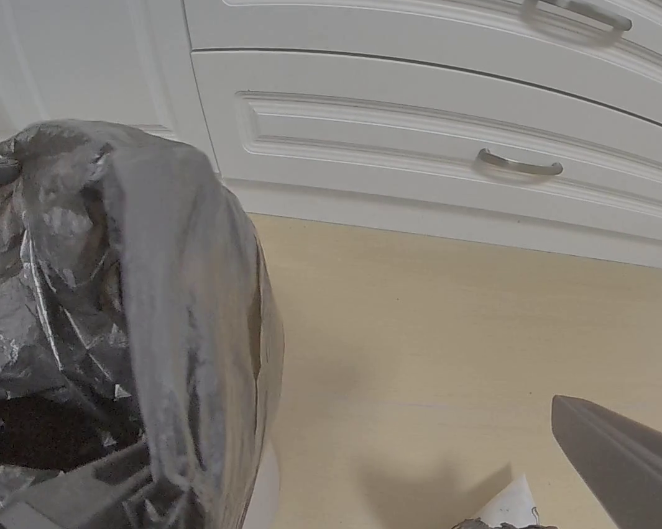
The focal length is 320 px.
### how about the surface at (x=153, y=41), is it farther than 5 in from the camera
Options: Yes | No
Yes

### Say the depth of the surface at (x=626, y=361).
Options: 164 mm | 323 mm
323 mm

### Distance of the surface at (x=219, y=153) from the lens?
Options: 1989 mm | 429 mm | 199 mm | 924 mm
429 mm

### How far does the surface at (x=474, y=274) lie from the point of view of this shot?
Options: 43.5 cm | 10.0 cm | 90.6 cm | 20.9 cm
43.5 cm

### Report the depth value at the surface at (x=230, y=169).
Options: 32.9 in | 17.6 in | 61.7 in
17.6 in

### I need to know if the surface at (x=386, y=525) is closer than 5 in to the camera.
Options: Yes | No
No

